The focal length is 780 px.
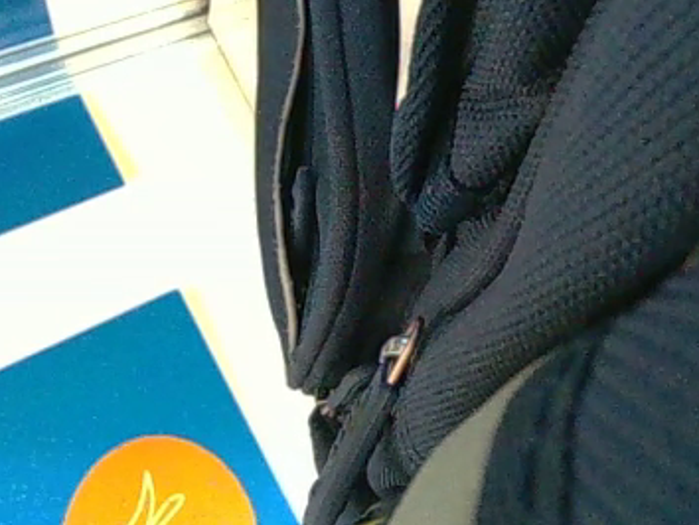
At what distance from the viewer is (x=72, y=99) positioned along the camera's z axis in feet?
2.465

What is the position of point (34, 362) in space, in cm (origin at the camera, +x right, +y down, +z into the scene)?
(-27.0, 8.6, 69.9)

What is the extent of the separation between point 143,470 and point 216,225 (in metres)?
0.232

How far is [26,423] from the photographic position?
68.7cm

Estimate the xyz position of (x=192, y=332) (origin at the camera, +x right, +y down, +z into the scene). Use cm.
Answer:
(-14.3, 6.5, 73.4)

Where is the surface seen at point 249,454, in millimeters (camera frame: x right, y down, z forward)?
(-90, 177, 723)

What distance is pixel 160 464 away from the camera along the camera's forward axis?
0.705 metres

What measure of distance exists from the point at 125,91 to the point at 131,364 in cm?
25.8

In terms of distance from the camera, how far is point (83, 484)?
68.8 centimetres

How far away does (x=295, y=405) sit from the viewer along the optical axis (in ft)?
2.433

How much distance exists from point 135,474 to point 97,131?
0.316 metres

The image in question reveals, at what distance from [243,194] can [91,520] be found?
32.1cm

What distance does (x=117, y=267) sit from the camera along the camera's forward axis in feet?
2.398

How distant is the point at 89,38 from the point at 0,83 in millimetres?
87

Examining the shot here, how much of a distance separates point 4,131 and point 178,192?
158 mm

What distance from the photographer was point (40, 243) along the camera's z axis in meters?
0.720

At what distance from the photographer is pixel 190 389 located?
0.724m

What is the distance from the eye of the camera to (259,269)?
758 millimetres
